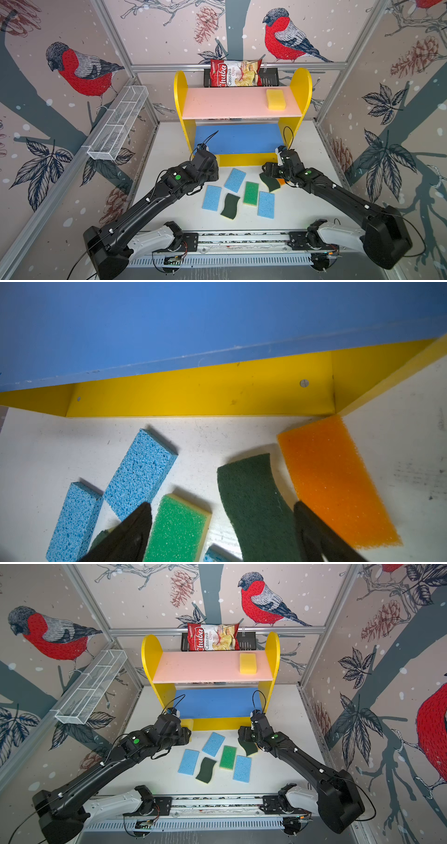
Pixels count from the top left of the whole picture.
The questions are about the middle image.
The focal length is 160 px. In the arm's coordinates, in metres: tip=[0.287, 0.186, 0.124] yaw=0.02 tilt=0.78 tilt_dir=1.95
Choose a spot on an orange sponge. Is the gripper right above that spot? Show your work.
Orange sponge: pixel (333, 476)
Going straight down, the gripper lands at: (247, 487)
Offset right in the image ≈ 0.087 m
Offset up in the image ≈ 0.012 m
Image right, in the arm's axes = (cos(yaw), sin(yaw)) = (cos(0.02), sin(0.02)) = (1.000, 0.020)
Image up, in the arm's axes = (-sin(yaw), cos(yaw)) = (-0.020, 1.000)
Move = offset right × image right + offset up × image up = 0.087 × (1.000, 0.020) + 0.012 × (-0.020, 1.000) = (0.087, 0.014) m
Goal = tip + move = (0.287, 0.186) + (0.087, 0.014) = (0.374, 0.200) m
Distance to move = √(0.087² + 0.014²) = 0.088 m
Lined up (within 0.02 m)? 0.088 ≥ 0.02, so no
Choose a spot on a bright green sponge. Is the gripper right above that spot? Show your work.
Bright green sponge: pixel (178, 526)
Going straight down, the gripper lands at: (247, 487)
Offset right in the image ≈ -0.090 m
Offset up in the image ≈ -0.046 m
Image right, in the arm's axes = (cos(yaw), sin(yaw)) = (cos(0.02), sin(0.02)) = (1.000, 0.020)
Image up, in the arm's axes = (-sin(yaw), cos(yaw)) = (-0.020, 1.000)
Move = offset right × image right + offset up × image up = -0.090 × (1.000, 0.020) + (-0.046) × (-0.020, 1.000) = (-0.089, -0.048) m
Goal = tip + move = (0.287, 0.186) + (-0.089, -0.048) = (0.198, 0.138) m
Distance to move = √((-0.089)² + (-0.048)²) = 0.101 m
Lined up (within 0.02 m)? 0.101 ≥ 0.02, so no
